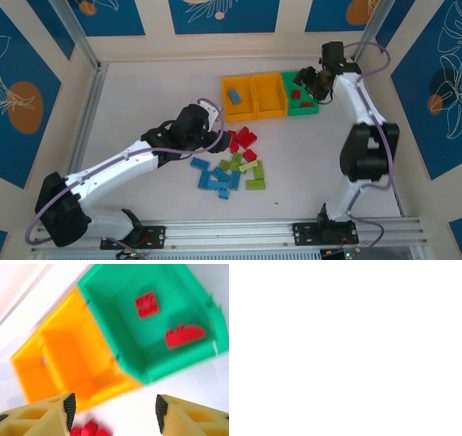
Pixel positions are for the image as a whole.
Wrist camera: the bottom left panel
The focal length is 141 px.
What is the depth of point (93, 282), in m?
0.20
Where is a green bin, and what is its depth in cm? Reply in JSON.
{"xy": [118, 335], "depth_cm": 20.6}
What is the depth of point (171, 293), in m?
0.21
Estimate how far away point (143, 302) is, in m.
0.23
